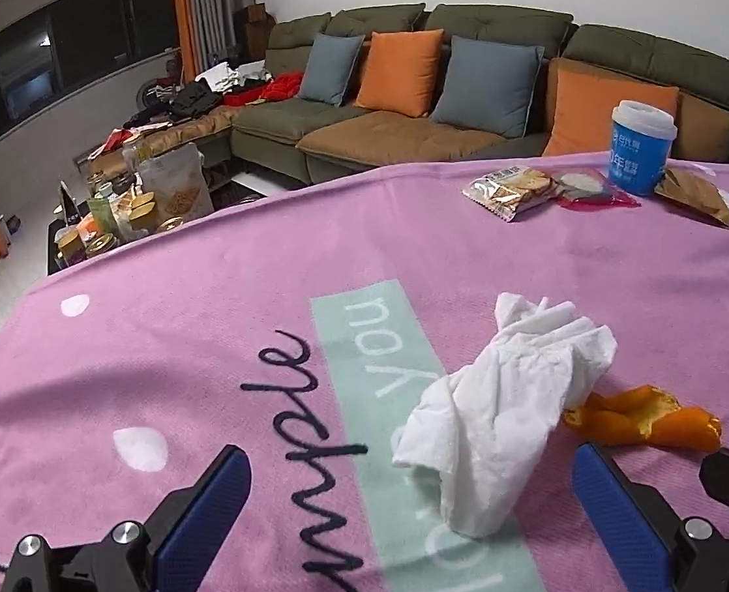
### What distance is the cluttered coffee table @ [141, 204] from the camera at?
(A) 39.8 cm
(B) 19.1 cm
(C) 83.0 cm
C

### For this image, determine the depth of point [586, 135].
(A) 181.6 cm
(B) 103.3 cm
B

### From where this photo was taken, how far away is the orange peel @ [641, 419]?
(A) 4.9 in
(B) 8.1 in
A

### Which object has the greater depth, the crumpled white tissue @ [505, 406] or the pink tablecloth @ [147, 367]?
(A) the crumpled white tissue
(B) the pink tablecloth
B

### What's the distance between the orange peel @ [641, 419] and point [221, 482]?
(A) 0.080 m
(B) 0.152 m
B

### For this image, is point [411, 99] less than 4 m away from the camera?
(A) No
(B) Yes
B

